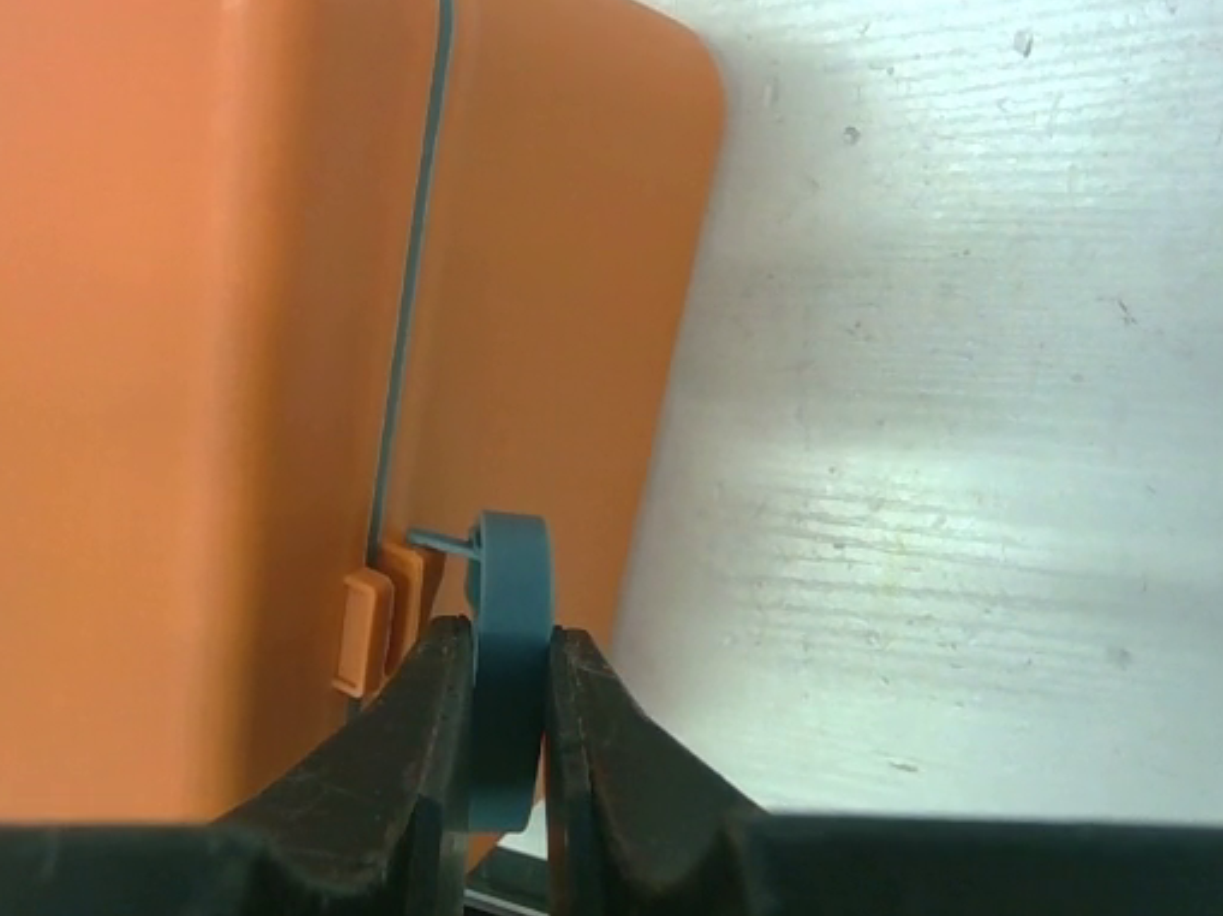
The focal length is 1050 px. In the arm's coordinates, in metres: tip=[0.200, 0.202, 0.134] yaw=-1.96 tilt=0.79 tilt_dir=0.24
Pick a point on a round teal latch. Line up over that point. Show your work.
Round teal latch: at (510, 587)
Going straight down, the gripper lands at: (778, 470)
Error right in the picture ~ 0.007 m (measured parallel to the ground, though from here the point appears left of the landing spot)
Error up in the picture ~ 0.012 m (measured parallel to the ground, though from here the point appears below the landing spot)
Picture right, in the arm's axes = (cos(yaw), sin(yaw)) = (cos(-1.96), sin(-1.96)) = (-0.379, -0.925)
Picture up, in the arm's axes = (-sin(yaw), cos(yaw)) = (0.925, -0.379)
Move = error right * picture right + error up * picture up = 0.007 * (-0.379, -0.925) + 0.012 * (0.925, -0.379) = (0.008, -0.011) m
Goal = tip + move = (0.200, 0.202) + (0.008, -0.011) = (0.208, 0.191) m
Length of the move = sqrt(0.008**2 + (-0.011)**2) = 0.014 m
Lined up before the move (within 0.02 m)? 0.014 < 0.02, so yes
